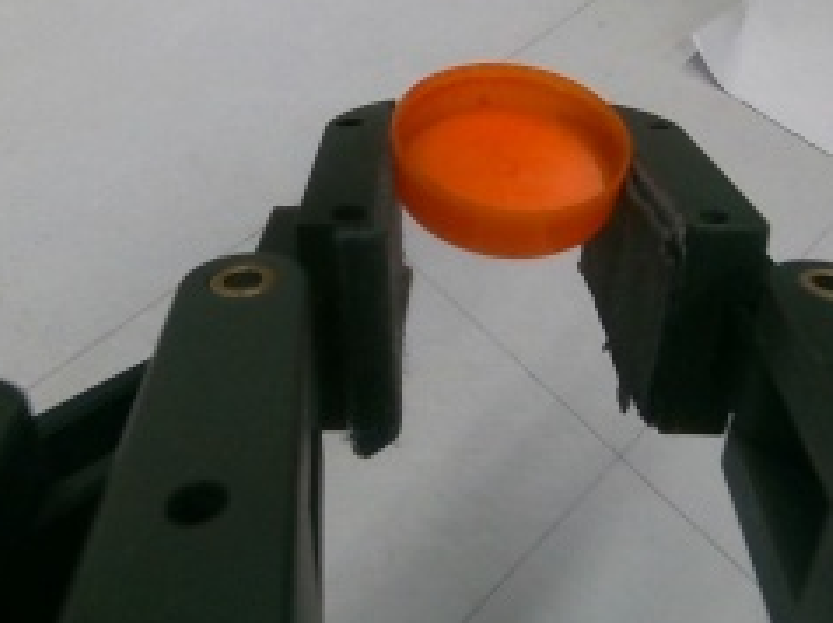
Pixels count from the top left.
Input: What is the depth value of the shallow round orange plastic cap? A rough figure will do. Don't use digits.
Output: Eighty-one millimetres.
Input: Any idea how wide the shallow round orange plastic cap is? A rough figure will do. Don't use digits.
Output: Twenty-four millimetres.
